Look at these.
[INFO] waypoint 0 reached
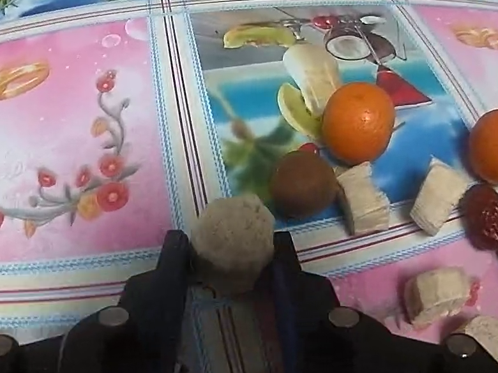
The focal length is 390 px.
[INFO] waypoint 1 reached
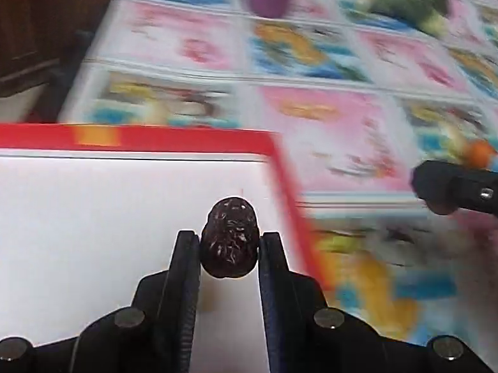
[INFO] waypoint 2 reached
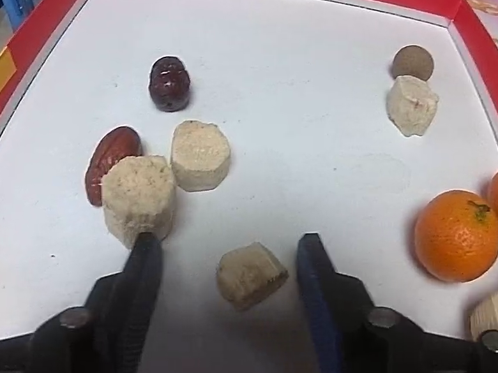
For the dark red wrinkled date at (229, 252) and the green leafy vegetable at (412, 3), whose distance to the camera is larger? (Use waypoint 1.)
The green leafy vegetable

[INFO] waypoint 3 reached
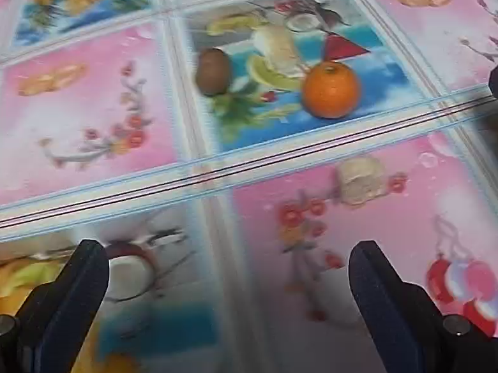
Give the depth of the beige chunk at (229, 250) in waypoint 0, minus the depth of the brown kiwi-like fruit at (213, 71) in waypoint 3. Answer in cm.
-11.1cm

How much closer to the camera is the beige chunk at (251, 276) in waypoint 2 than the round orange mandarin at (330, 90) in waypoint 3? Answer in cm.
8.5cm

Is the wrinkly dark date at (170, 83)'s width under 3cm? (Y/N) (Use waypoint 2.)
Y

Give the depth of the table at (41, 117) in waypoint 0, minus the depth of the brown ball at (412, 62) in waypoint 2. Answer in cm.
-2.8cm

